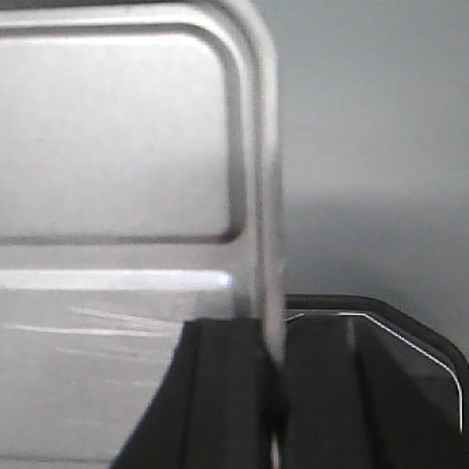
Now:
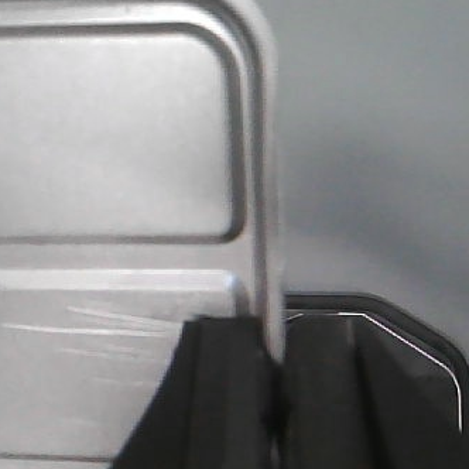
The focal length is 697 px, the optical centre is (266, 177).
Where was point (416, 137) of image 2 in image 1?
[416, 140]
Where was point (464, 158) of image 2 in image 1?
[464, 161]
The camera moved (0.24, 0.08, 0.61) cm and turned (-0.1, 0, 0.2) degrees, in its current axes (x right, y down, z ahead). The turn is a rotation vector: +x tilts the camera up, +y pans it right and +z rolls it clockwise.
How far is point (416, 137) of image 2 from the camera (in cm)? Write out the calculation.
Match in image 1: (416, 140)
Lens distortion: small
Corrected for the turn = (416, 140) rotated by (0.1, 0, -0.2) degrees = (416, 138)
Parallax in y = 138 - 137 = 1 px, too small to triangulate
Depth ~ 93.2 cm
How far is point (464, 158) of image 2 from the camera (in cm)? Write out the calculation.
Match in image 1: (464, 161)
Lens distortion: small
Corrected for the turn = (464, 161) rotated by (0.1, 0, -0.2) degrees = (464, 159)
Parallax in y = 159 - 158 = 1 px, too small to triangulate
Depth ~ 92.0 cm
